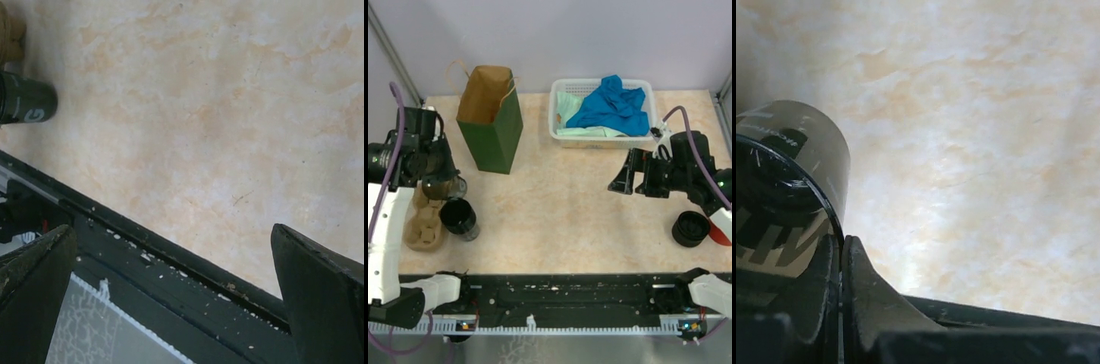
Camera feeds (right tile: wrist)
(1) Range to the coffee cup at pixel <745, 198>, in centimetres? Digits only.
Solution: 20.1
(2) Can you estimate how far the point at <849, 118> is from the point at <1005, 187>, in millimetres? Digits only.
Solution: 196
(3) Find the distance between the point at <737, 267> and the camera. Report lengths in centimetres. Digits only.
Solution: 17.1
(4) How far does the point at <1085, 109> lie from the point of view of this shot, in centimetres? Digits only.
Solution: 49.4
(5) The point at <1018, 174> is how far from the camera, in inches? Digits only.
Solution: 19.3
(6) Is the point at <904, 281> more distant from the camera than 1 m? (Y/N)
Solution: N
